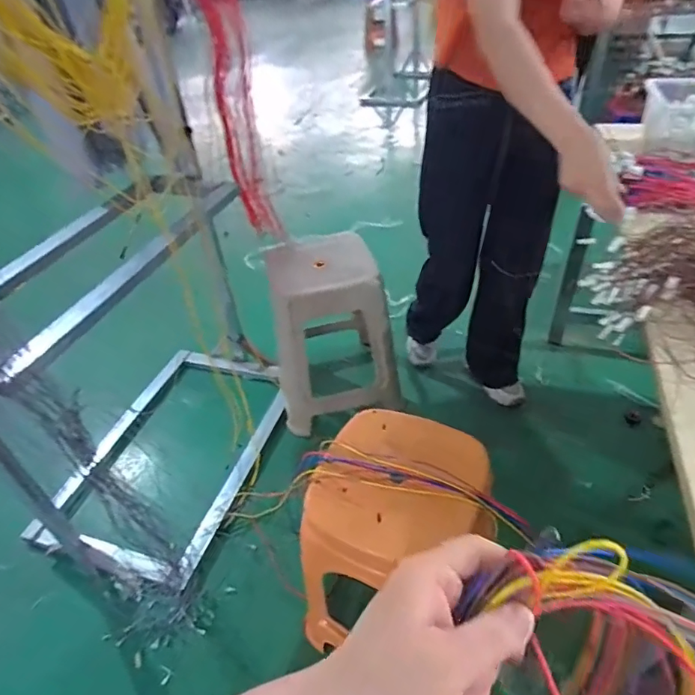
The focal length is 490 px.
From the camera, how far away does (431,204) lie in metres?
1.286

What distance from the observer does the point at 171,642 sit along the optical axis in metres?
1.056

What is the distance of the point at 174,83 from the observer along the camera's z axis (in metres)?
1.187

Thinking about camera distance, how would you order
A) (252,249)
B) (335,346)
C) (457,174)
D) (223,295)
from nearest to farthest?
(457,174) → (223,295) → (335,346) → (252,249)

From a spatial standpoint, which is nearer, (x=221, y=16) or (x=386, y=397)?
(x=221, y=16)

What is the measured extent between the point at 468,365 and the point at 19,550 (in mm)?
1390

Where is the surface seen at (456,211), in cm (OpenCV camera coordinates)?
(28.5, -35.5, 129.0)

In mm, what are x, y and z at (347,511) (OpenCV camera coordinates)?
(-1, 264, 798)

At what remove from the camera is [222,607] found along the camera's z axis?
3.641 ft

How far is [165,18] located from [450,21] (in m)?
0.631

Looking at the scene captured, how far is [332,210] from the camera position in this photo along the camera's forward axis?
2.329 meters

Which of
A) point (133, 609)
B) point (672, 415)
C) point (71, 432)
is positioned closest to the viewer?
point (672, 415)

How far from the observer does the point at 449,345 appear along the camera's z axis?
5.066 feet

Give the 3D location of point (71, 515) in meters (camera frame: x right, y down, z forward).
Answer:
(-0.713, 0.434, 1.277)

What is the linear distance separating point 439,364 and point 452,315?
17.5 centimetres

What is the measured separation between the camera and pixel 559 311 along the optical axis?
1.527 meters

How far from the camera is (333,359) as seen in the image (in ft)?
5.206

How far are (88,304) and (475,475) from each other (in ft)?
2.389

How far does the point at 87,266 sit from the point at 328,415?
0.727 meters

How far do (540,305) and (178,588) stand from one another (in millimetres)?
1234

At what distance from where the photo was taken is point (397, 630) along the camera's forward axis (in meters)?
0.239

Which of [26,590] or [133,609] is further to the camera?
[26,590]
